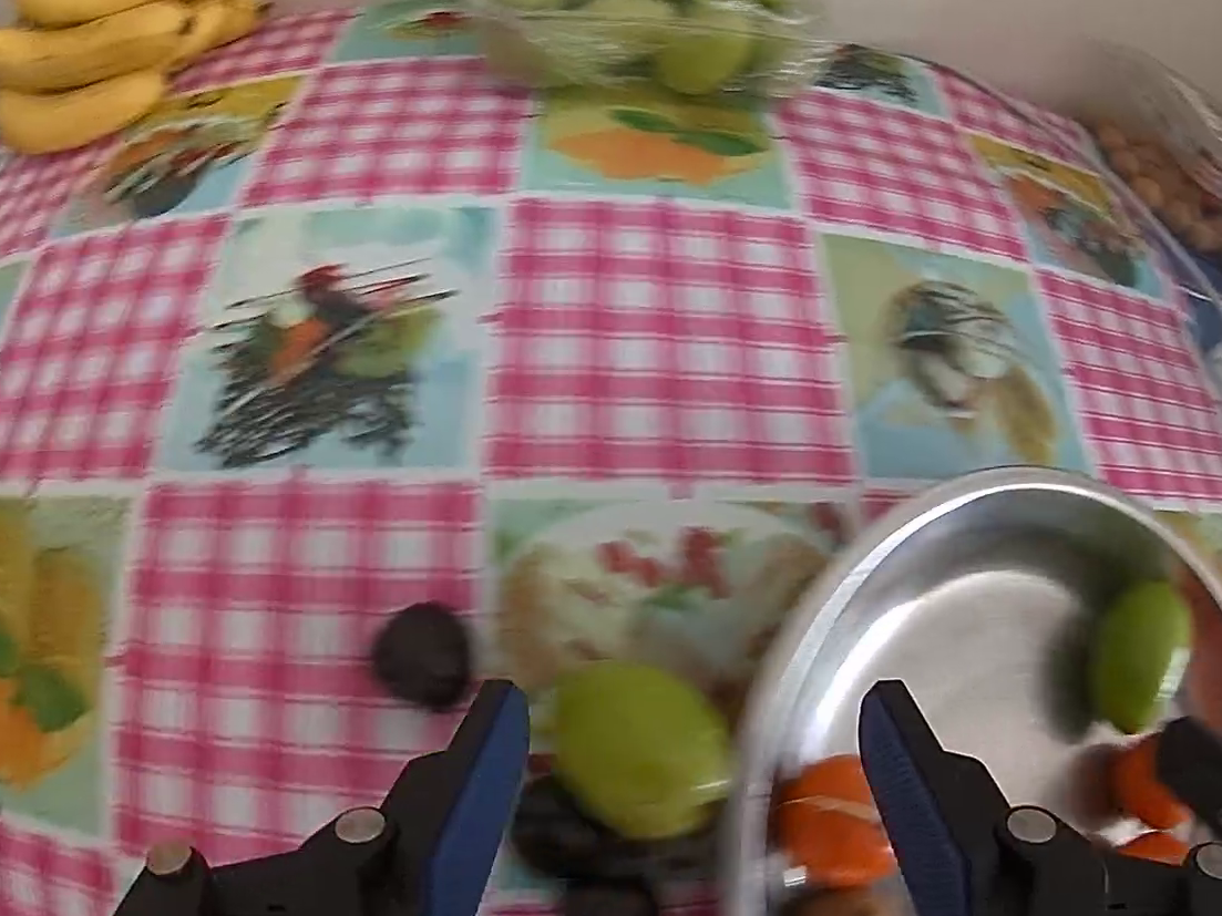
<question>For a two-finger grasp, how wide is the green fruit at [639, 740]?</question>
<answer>About 4.1cm, judging by the image.</answer>
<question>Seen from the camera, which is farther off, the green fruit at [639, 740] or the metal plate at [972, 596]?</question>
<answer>It's the metal plate.</answer>
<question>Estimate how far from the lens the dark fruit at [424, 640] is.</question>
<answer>16.4cm from the camera.</answer>
